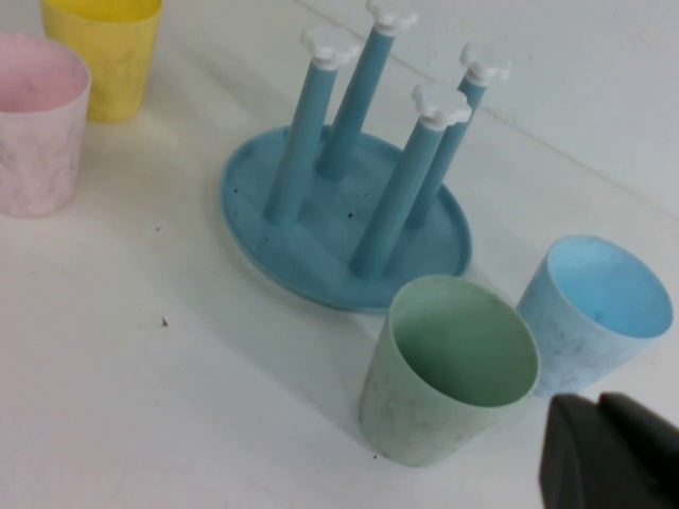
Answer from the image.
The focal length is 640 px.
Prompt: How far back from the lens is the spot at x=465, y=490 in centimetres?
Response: 35.4 cm.

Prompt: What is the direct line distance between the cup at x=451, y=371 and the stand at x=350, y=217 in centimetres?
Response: 15.8 cm.

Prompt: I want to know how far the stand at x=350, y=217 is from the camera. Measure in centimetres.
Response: 47.5 cm.

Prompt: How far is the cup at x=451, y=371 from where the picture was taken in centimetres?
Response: 36.2 cm.

